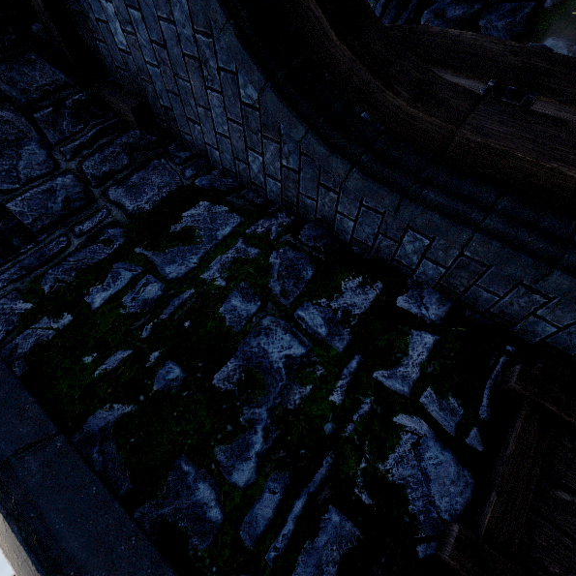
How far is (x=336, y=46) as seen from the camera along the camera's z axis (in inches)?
64.4

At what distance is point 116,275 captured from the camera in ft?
8.10

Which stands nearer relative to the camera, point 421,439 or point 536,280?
point 536,280

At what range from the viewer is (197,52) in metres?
2.19

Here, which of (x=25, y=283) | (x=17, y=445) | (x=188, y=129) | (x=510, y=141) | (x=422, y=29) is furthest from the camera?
(x=188, y=129)

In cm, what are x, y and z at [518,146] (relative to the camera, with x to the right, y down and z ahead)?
(110, -68, 148)

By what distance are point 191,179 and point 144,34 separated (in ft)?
3.72

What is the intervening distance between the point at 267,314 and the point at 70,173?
7.40 ft

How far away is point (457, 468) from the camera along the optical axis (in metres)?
1.80

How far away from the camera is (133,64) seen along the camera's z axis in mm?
2746

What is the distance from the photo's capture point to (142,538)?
1.57 m

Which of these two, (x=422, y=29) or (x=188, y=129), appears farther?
(x=188, y=129)

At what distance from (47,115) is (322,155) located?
2766 millimetres

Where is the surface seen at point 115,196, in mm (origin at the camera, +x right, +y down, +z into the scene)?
(-1591, -852, 2824)

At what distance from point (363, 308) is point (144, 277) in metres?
1.73

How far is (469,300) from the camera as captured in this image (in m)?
2.25

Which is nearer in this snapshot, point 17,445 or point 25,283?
point 17,445

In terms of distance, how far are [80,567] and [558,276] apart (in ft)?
8.30

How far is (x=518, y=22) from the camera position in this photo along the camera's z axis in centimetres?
1612

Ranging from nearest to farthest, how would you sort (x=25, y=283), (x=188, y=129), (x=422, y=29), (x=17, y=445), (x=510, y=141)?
(x=510, y=141)
(x=17, y=445)
(x=422, y=29)
(x=25, y=283)
(x=188, y=129)

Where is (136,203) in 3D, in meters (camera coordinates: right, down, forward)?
(-1.39, -0.78, 2.81)

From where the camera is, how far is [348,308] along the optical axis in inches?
91.2

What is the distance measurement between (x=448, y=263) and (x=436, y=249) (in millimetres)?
137
